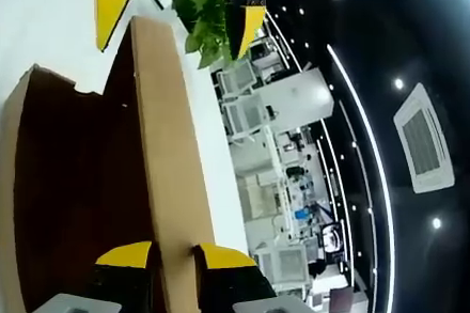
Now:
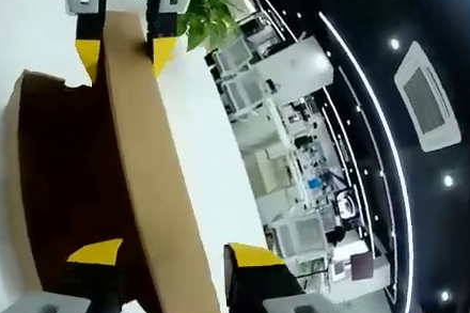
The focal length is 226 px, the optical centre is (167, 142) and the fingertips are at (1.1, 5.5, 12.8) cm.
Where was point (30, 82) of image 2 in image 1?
[38, 78]
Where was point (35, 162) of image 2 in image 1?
[30, 167]
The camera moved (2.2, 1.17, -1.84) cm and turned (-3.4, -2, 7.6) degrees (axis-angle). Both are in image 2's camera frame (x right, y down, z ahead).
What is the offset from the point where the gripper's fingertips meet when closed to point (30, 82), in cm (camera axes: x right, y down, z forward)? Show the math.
Same point in image 1: (38, 78)
Lens distortion: too large to triangulate
Depth by eye ~ 23.9 cm
Right of the camera ~ -17.2 cm
Down from the camera ~ -7.6 cm
From the fingertips = (right, down, depth) - fingertips = (-17.2, -7.6, 23.9) - (1.1, 5.5, 12.8) = (-18.3, -13.1, 11.1) cm
If I closed now, would that point be between the fingertips? no
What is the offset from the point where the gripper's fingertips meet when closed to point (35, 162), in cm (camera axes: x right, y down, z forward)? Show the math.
Same point in image 1: (30, 167)
Lens distortion: large, but it mostly cancels out here
With the camera's turn undone = (30, 167) rotated by (3.4, 2, -7.6) degrees = (45, 170)
Parallax in x = 45 - 35 = 10 px
Pixels from centre = 45 - 167 = -122 px
Depth = (focal length * move right - pixels from centre * move ahead) / parallax = (226 * 2.2 - (-122) * (-1.84)) / 10 = (497.2 - 224.48) / 10 = 272.72 / 10 = 27.3 cm
Right of the camera ~ -18.2 cm
Down from the camera ~ 2.8 cm
From the fingertips = (right, down, depth) - fingertips = (-18.2, 2.8, 27.3) - (1.1, 5.5, 12.8) = (-19.3, -2.7, 14.5) cm
If I closed now, would that point be between the fingertips? no
